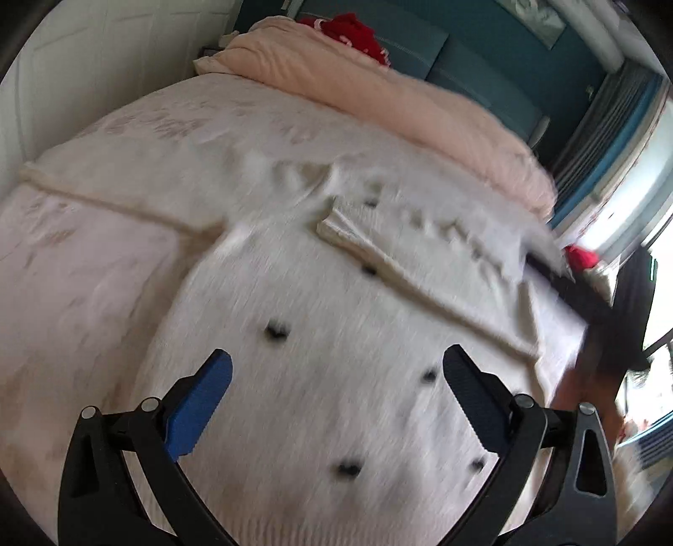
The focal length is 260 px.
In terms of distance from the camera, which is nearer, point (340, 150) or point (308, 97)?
point (340, 150)

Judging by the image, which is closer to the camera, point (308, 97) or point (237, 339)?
point (237, 339)

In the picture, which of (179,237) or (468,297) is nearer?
(179,237)

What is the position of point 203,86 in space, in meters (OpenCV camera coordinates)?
(-0.338, -0.481, 0.467)

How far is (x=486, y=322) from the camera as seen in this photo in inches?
13.64

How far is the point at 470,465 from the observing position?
0.634 feet

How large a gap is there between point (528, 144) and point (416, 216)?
185.7 cm

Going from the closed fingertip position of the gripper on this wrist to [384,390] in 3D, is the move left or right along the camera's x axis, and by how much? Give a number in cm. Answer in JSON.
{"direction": "right", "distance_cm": 4.7}

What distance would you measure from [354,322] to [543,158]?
90.90 inches

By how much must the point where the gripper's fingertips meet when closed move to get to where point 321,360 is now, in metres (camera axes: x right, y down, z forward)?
(-0.012, 0.043, 0.090)

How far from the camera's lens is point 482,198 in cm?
73.1

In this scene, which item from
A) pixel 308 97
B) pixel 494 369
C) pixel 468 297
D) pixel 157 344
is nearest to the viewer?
pixel 157 344

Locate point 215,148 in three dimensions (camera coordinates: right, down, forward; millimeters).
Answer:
(-182, -190, 329)

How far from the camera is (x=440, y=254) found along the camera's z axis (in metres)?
0.40

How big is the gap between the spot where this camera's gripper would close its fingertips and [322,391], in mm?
99

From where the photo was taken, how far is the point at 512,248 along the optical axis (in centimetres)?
59.4

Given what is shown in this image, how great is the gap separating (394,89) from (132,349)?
0.94m

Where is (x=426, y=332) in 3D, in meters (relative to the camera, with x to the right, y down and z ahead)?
(0.107, 0.069, 0.285)

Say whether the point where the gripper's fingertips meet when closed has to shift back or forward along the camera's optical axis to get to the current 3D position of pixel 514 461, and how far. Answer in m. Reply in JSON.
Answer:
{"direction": "back", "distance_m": 0.091}

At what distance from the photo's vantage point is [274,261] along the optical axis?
0.857 feet

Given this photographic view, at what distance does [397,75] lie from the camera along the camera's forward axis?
826 mm

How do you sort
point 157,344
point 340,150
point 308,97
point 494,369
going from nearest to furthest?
point 157,344 → point 494,369 → point 340,150 → point 308,97

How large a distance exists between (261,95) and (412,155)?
44.3cm

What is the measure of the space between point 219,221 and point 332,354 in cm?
18.3

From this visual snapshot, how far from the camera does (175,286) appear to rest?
7.70 inches

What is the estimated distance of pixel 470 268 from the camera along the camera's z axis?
415 mm

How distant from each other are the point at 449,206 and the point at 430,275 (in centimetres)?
27.6
